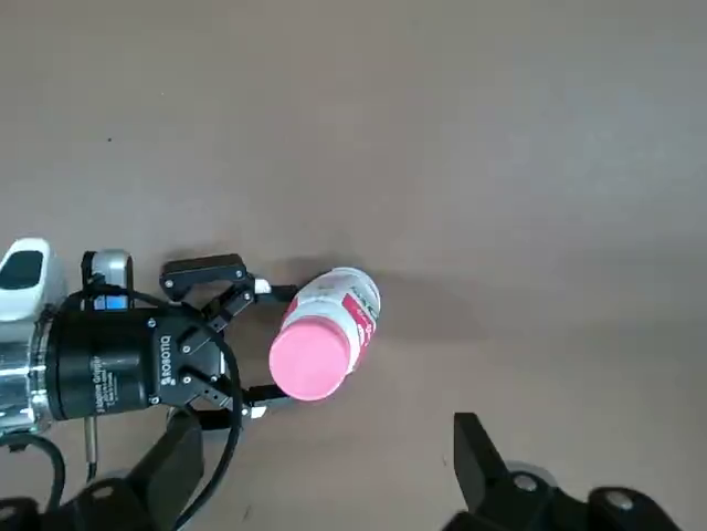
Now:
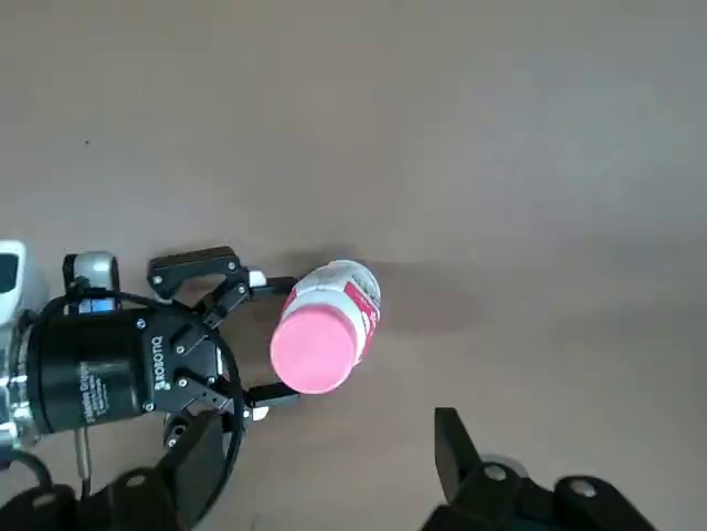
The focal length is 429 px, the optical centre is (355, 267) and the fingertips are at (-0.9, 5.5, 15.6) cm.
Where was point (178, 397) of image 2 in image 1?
[182, 393]
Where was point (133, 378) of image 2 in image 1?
[141, 374]
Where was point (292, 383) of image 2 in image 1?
[287, 389]
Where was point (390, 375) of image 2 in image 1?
[386, 381]
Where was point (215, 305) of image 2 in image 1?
[222, 310]
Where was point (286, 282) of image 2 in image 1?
[289, 291]
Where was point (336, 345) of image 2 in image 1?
[330, 355]
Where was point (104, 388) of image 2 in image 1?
[115, 382]
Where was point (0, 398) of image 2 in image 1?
[21, 385]
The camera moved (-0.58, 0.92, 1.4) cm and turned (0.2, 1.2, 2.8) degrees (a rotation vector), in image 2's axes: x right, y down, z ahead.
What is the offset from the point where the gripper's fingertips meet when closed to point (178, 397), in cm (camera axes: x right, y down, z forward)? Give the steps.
Match in image 1: (182, 393)
Lens distortion: small
Without the rotation = (182, 393) rotated by (-0.2, -1.2, -2.8) degrees = (178, 404)
Shift in y = 404 - 397 = 7 px, too small to triangulate
Depth ~ 26.5 cm
Right of the camera = (x - centre x) * depth / focal length = (178 - 355) * 26.5 / 429 = -10.9 cm
Down from the camera = (y - centre y) * depth / focal length = (397 - 267) * 26.5 / 429 = 8.0 cm
Offset = (right, down, depth) - fingertips = (-10.9, 8.0, 26.5) - (-0.9, 5.5, 15.6) = (-10.0, 2.5, 10.9) cm
Between the fingers? no
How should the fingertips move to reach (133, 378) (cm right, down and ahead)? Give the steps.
Match in image 1: (141, 374)
Lens distortion: small
Without the rotation = (141, 374) rotated by (-0.2, -1.2, -2.8) degrees = (135, 387)
Shift in y = 387 - 378 = 9 px, too small to triangulate
Depth ~ 25.0 cm
Right of the camera ~ -13.1 cm
Down from the camera ~ 6.6 cm
Offset = (right, down, depth) - fingertips = (-13.1, 6.6, 25.0) - (-0.9, 5.5, 15.6) = (-12.2, 1.1, 9.4) cm
Between the fingers? no
